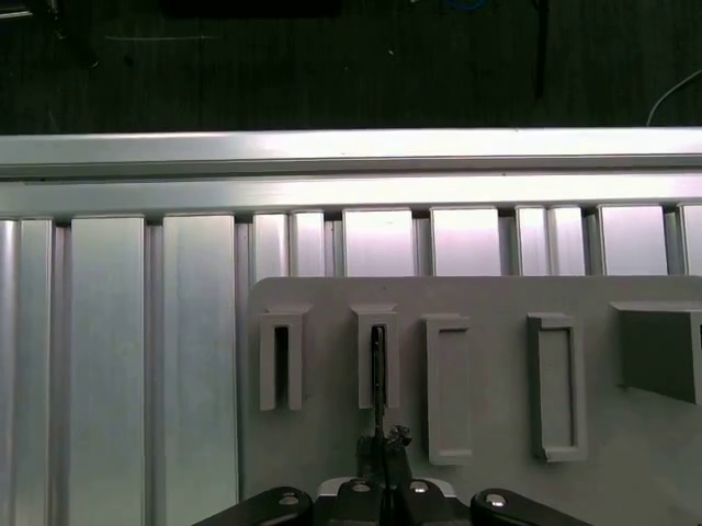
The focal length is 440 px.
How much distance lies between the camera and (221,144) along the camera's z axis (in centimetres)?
19.1

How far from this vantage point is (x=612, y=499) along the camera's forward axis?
185mm

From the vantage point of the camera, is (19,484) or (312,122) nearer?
(19,484)

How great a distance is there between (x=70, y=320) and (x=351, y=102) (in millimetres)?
939

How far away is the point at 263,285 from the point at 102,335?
0.072m

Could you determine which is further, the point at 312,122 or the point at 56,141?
the point at 312,122

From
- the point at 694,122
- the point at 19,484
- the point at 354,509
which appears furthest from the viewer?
the point at 694,122

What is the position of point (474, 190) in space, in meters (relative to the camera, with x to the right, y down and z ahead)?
(0.057, -0.036, 0.197)

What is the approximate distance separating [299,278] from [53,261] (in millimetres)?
107

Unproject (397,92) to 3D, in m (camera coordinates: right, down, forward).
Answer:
(0.114, -0.418, 1.025)

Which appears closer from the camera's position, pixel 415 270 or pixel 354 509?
pixel 354 509

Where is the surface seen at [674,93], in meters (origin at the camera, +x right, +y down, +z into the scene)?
(0.810, -0.438, 1.072)

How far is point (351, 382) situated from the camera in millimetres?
182

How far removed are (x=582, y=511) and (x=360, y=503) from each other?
0.136 m

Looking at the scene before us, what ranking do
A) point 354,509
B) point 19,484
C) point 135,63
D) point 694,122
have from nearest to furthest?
point 354,509
point 19,484
point 135,63
point 694,122

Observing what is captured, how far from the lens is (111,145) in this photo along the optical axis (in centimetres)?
18.7

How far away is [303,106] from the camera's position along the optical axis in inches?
39.84

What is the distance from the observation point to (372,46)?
103.0 cm

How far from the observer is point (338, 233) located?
19.5 cm

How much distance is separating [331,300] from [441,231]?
0.191 feet

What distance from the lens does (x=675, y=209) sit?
0.204 m

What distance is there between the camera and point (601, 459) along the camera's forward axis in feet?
0.608

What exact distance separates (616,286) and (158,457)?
21.2 centimetres
